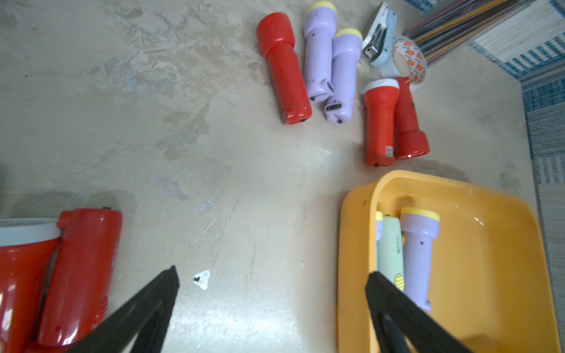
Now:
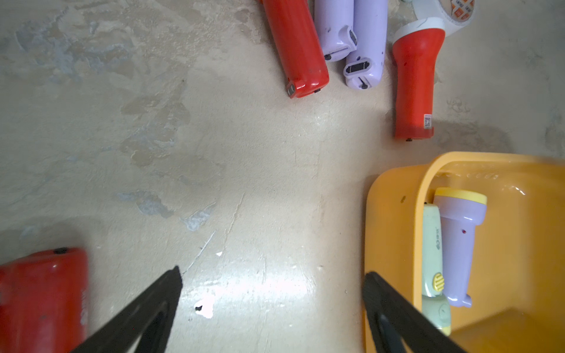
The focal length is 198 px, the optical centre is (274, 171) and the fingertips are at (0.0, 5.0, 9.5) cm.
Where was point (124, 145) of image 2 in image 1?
[160, 143]
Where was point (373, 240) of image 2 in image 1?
[344, 241]
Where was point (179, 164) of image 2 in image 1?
[197, 162]
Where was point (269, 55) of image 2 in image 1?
[270, 93]
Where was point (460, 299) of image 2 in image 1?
[421, 303]
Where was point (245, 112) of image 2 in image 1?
[249, 131]
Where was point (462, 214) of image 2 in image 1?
[420, 228]
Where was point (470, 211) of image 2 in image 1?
[427, 226]
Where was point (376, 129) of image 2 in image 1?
[351, 155]
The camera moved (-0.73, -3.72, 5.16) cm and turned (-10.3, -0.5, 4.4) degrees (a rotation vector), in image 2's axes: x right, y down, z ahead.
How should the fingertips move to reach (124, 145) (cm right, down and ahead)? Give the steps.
In image 1: (160, 143)
Lens distortion: small
Corrected for the turn = (160, 143) rotated by (10.3, 0.5, -4.4) degrees = (155, 115)
Parallax in x = 155 - 124 = 31 px
Pixels from centre = 155 - 274 = -119 px
Depth = (focal length · move right - pixels from centre · move ahead) / parallax = (198 · (-0.73) - (-119) · 5.16) / 31 = (-144.54 - (-614.04)) / 31 = 469.5 / 31 = 15.1 cm
Right of the camera = (x - centre x) · depth / focal length = (124 - 274) · 15.1 / 198 = -11.4 cm
Down from the camera = (y - centre y) · depth / focal length = (145 - 171) · 15.1 / 198 = -2.0 cm
From the fingertips = (right, down, depth) - fingertips = (-11.4, -2.0, 15.1) - (0.0, 5.0, 9.5) = (-11.4, -7.0, 5.6) cm
Between the fingers? no
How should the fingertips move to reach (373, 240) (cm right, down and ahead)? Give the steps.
In image 1: (344, 241)
Lens distortion: small
Corrected for the turn = (344, 241) rotated by (10.3, 0.5, -4.4) degrees = (347, 198)
Parallax in y = 198 - 240 = -42 px
Pixels from centre = 198 - 171 = 27 px
Depth = (focal length · move down - pixels from centre · move ahead) / parallax = (198 · (-3.72) - 27 · 5.16) / (-42) = (-736.56 - 139.32) / (-42) = -875.88 / (-42) = 20.9 cm
Right of the camera ≈ 10.5 cm
Down from the camera ≈ 6.8 cm
From the fingertips = (right, down, depth) - fingertips = (10.5, 6.8, 20.9) - (0.0, 5.0, 9.5) = (10.5, 1.8, 11.4) cm
Between the fingers? no
